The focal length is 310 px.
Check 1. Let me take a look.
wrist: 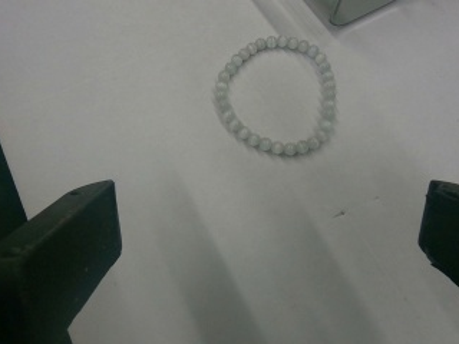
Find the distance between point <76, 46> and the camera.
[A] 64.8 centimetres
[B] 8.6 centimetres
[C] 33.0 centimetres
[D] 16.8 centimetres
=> [D] 16.8 centimetres
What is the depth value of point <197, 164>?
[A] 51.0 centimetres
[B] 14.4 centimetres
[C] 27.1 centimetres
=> [B] 14.4 centimetres
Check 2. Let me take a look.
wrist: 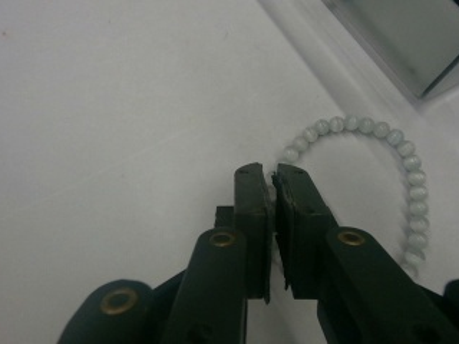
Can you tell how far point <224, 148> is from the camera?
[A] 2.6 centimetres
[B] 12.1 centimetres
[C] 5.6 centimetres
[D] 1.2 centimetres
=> [B] 12.1 centimetres
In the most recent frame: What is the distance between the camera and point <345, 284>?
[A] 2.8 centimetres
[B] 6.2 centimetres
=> [B] 6.2 centimetres
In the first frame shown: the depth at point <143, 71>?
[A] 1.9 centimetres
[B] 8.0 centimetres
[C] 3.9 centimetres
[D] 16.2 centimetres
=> [D] 16.2 centimetres
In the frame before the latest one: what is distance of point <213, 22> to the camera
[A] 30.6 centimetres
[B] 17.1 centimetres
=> [B] 17.1 centimetres
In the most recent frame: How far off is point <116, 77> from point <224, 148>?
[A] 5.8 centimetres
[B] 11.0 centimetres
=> [A] 5.8 centimetres
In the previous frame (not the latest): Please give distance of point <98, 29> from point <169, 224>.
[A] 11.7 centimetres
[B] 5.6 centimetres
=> [A] 11.7 centimetres
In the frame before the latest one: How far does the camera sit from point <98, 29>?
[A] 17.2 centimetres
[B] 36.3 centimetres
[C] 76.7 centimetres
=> [A] 17.2 centimetres
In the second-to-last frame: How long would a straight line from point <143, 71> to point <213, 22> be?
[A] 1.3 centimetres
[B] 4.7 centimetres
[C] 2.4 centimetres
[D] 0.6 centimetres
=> [B] 4.7 centimetres
